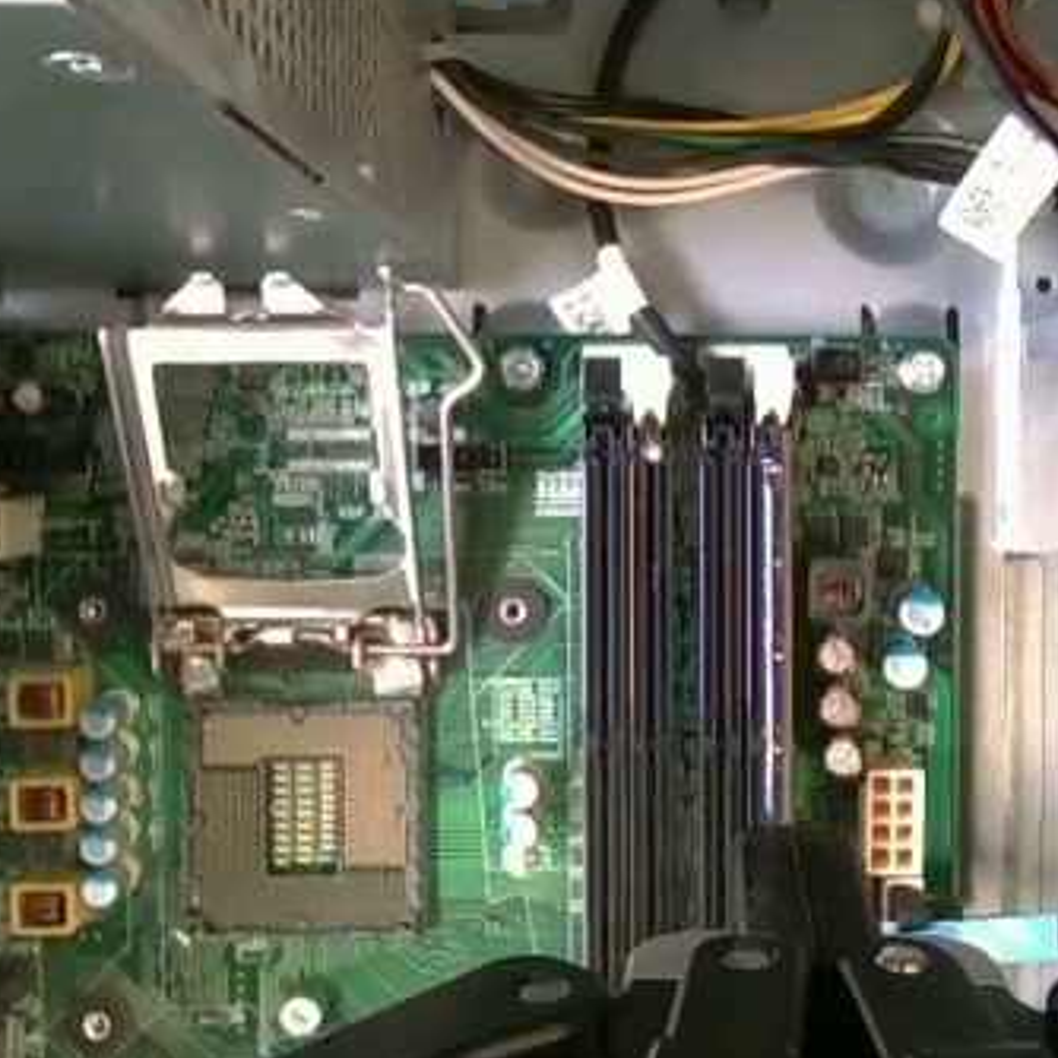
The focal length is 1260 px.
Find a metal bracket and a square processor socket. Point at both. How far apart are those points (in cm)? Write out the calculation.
Metal bracket: at (375, 622), depth ≈ 21.8 cm
Square processor socket: at (305, 822), depth ≈ 22.3 cm
Difference across the image ≈ 3.9 cm
Depth difference = 22.3 - 21.8 = 0.5 cm
Total distance = √(difference across the image² + depth difference²) = √(3.9² + 0.5²) = 3.9 cm
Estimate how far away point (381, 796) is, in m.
0.221
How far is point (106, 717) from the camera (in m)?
0.214
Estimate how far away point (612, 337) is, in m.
0.224
